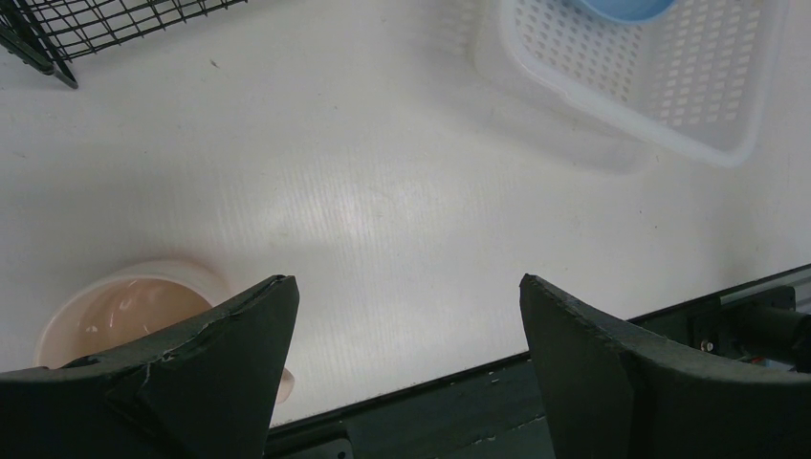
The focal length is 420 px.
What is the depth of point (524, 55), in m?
0.258
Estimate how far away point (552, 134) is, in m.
0.395
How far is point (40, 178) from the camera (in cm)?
25.8
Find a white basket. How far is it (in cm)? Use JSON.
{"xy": [666, 78], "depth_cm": 40.9}
